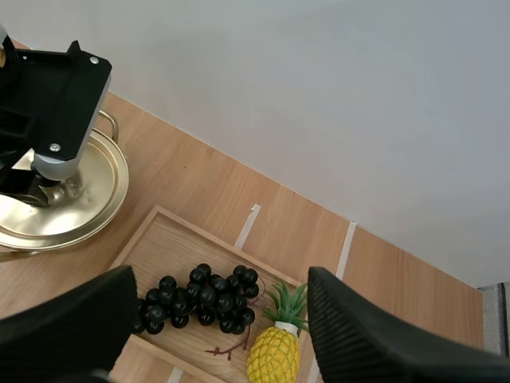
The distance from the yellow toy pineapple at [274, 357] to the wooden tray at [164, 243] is 0.202 metres.
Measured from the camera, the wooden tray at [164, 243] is 0.422 metres away.
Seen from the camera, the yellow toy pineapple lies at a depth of 0.343 metres.
